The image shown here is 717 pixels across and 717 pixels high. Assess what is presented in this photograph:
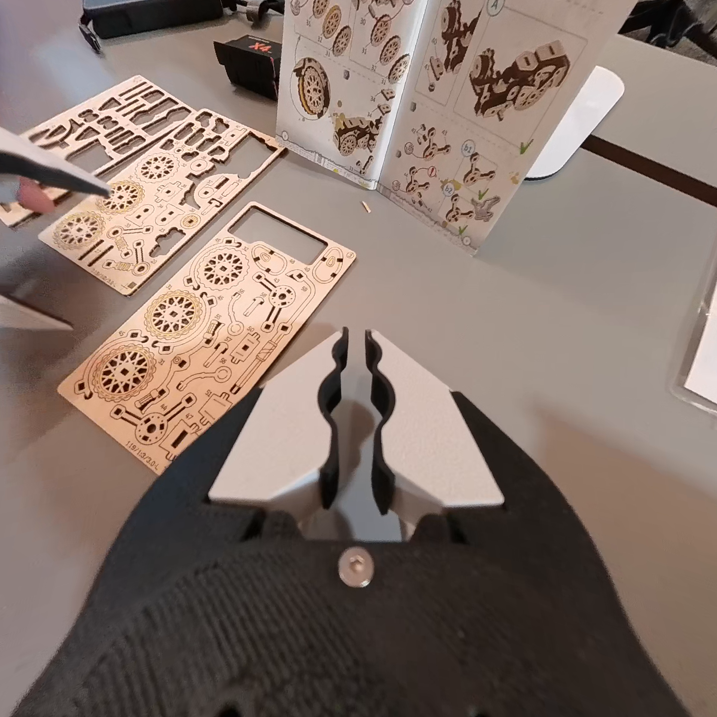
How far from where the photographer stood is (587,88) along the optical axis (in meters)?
0.26

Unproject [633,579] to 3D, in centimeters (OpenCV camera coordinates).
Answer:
(11.9, 9.5, 13.0)

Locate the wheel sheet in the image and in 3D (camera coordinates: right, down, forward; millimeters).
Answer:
[209,341], at (-86, -10, 175)

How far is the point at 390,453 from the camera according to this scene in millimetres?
74

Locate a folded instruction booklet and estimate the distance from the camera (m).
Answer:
[427, 115], 0.175 m

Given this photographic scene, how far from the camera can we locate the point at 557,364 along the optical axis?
16.8 cm

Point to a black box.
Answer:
[248, 65]

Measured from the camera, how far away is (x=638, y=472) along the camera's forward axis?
0.15m

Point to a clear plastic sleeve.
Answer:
[695,345]

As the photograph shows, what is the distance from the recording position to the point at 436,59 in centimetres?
15.9

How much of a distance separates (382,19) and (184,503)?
232mm

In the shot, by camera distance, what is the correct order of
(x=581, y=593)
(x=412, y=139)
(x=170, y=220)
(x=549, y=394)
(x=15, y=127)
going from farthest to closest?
(x=15, y=127)
(x=170, y=220)
(x=412, y=139)
(x=549, y=394)
(x=581, y=593)

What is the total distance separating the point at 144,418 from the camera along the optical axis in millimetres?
158

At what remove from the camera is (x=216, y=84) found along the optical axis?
0.900ft

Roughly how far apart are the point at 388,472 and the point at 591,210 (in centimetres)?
24.6

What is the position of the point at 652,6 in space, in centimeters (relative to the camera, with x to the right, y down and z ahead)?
(132.5, -158.2, 135.5)

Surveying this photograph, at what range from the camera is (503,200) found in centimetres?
17.0

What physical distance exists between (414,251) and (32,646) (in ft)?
0.88

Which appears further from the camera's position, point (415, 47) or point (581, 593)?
point (415, 47)

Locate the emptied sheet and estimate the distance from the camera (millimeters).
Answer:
(104, 115), 254 millimeters

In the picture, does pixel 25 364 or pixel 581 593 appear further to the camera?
pixel 25 364

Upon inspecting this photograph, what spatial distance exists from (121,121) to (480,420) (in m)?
0.36
